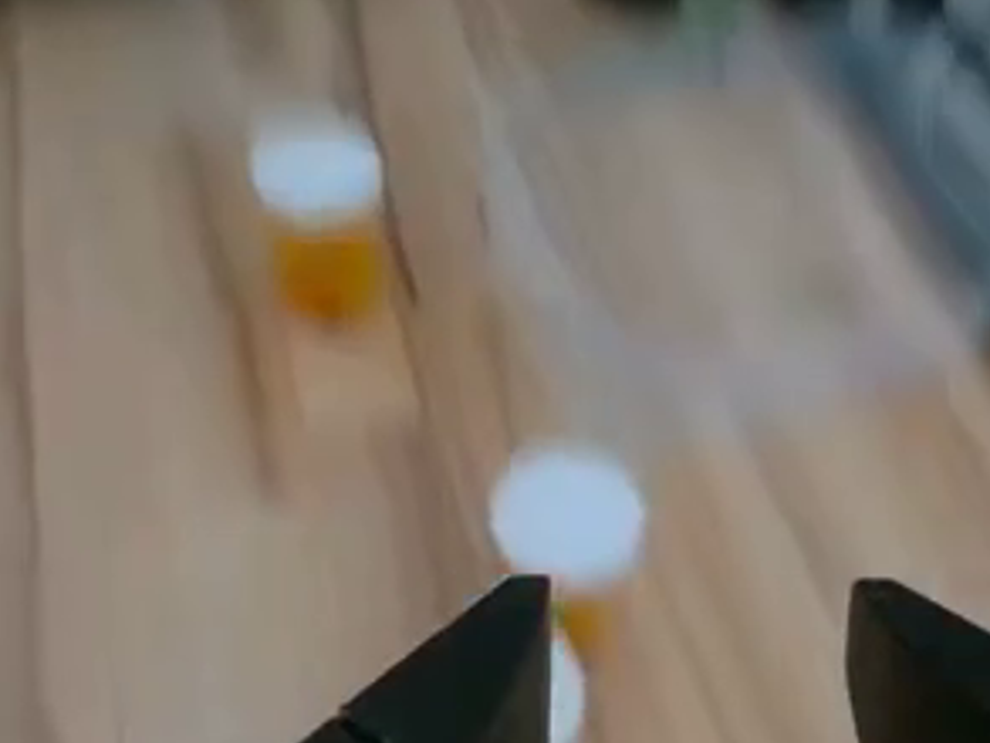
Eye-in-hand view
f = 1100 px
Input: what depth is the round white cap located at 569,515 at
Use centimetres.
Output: 32.1 cm
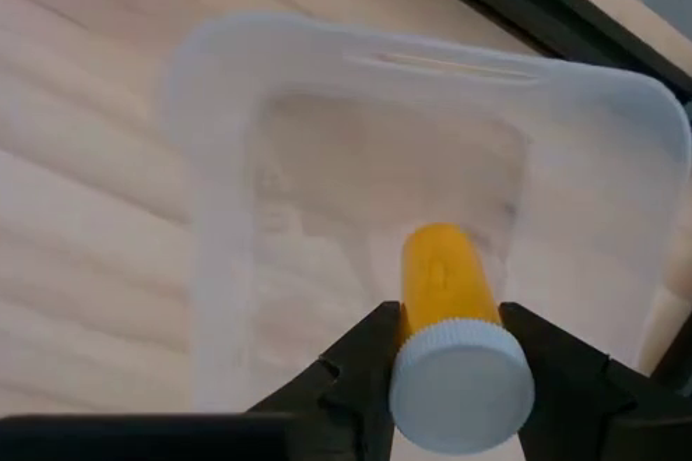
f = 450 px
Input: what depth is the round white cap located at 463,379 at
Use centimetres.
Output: 7.6 cm
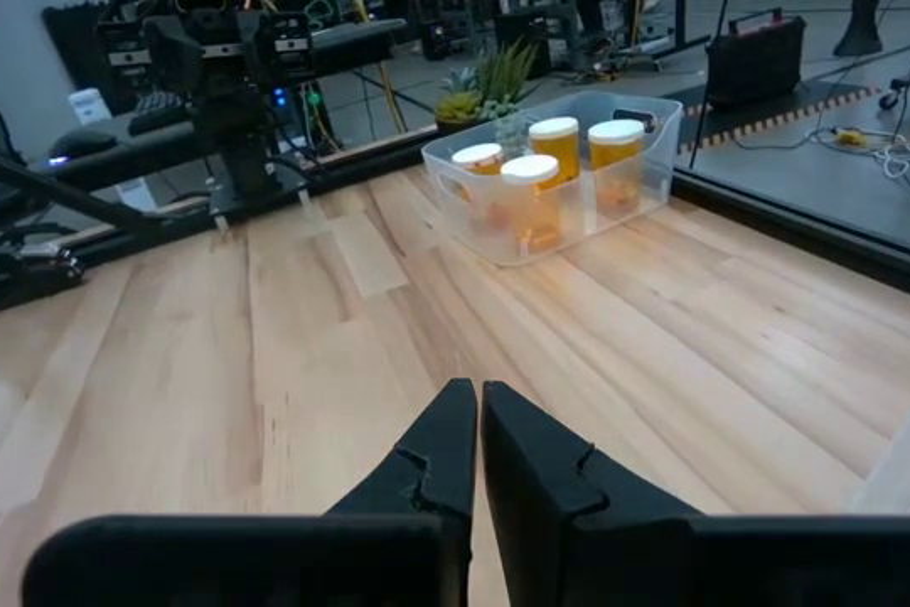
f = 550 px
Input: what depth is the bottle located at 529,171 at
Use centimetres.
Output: 42.7 cm
